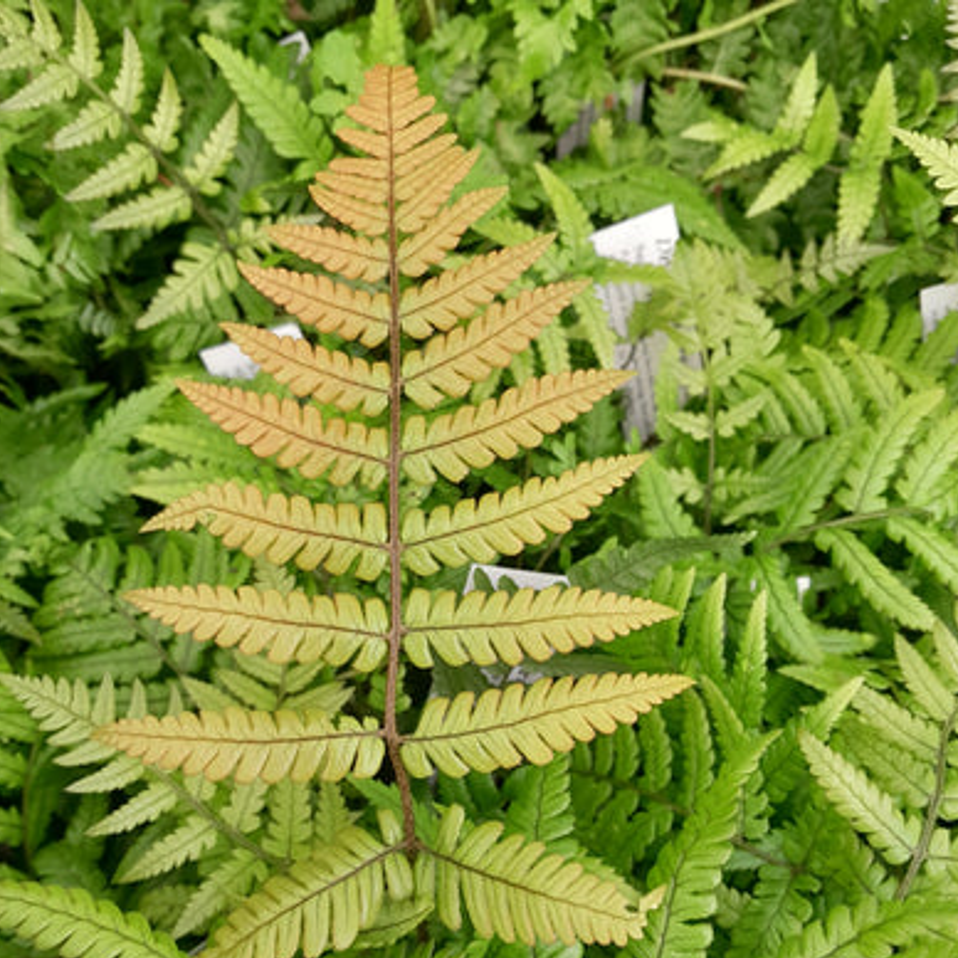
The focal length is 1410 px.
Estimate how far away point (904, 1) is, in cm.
54.2
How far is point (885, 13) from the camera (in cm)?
55.1
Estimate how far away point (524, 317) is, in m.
0.351
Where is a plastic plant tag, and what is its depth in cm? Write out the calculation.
Pixel: (625, 297)
Opposite edges: (638, 216), (640, 435)
Size in pixels = √((640 - 638)² + (435 - 216)²) = 219 px
Actual size ≈ 8.5 cm
Depth = focal length × actual size / size in pixels = 1410 × 8.5 / 219 = 54.7 cm
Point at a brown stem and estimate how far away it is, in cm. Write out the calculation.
Pixel: (393, 537)
Opposite edges: (386, 99), (408, 848)
Size in pixels = √((408 - 386)² + (848 - 99)²) = 749 px
Actual size ≈ 19.6 cm
Depth = focal length × actual size / size in pixels = 1410 × 19.6 / 749 = 36.9 cm
